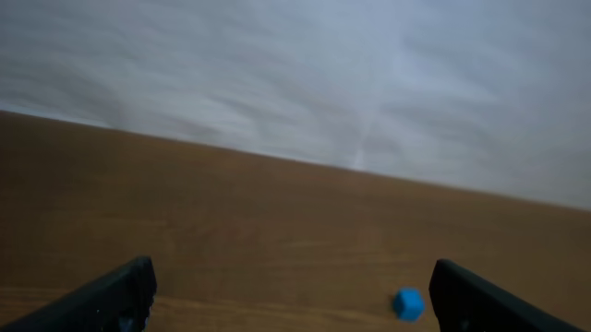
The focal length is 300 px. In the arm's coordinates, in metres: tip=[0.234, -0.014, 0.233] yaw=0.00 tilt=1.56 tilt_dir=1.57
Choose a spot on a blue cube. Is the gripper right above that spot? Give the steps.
Blue cube: pixel (408, 302)
Spot straight below the gripper: below the picture
Offset right in the picture ≈ 0.193 m
Offset up in the picture ≈ 0.196 m
Picture right, in the arm's axes = (cos(yaw), sin(yaw)) = (cos(0.00), sin(0.00)) = (1.000, 0.000)
Picture up, in the arm's axes = (-sin(yaw), cos(yaw)) = (0.000, 1.000)
Move = offset right × picture right + offset up × picture up = 0.193 × (1.000, 0.000) + 0.196 × (0.000, 1.000) = (0.193, 0.196) m
New position = tip + move = (0.234, -0.014) + (0.193, 0.196) = (0.427, 0.182) m
Length of the move = √(0.193² + 0.196²) = 0.275 m
Lined up (within 0.02 m)? 0.275 ≥ 0.02, so no
